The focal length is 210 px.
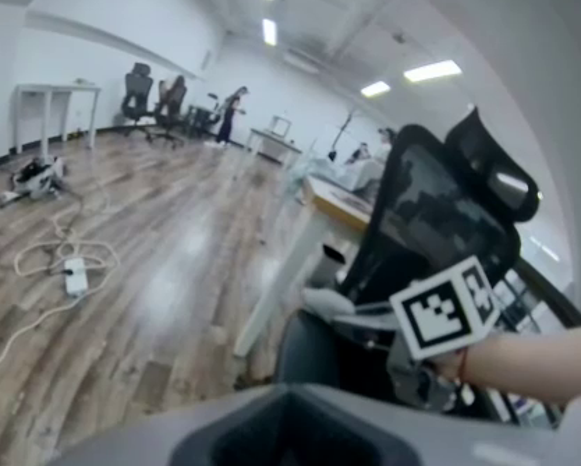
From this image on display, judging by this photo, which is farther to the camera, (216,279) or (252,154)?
(252,154)

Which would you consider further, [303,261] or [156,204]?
[156,204]

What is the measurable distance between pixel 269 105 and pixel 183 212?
471.9 centimetres

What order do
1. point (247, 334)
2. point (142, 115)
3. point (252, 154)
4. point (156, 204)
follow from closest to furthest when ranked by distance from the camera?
point (247, 334) → point (156, 204) → point (142, 115) → point (252, 154)

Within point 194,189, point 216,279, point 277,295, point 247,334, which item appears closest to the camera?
point 277,295

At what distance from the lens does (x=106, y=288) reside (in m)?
0.755

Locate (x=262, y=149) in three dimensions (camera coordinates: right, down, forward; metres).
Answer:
(-0.664, -2.047, 5.139)

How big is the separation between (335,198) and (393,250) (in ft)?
0.664

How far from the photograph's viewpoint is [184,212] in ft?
5.368

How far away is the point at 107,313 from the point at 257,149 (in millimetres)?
4764

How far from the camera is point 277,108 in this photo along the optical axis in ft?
17.049

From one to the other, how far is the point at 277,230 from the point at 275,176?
258.5 centimetres

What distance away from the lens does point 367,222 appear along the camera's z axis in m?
0.494

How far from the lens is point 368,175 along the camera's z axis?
1008 mm

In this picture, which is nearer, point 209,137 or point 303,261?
point 303,261

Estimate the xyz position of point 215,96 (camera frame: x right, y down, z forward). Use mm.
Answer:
(-1825, -3503, 4914)

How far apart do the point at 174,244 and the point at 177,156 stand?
7.356 ft

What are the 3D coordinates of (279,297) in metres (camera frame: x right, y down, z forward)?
(-0.034, 0.198, 0.619)

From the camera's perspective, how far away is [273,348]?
0.892 m

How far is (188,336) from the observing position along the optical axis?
75.3 cm

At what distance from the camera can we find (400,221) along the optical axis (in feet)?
1.426

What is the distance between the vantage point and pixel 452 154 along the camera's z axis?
0.416m

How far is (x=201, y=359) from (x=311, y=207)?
2.341 ft
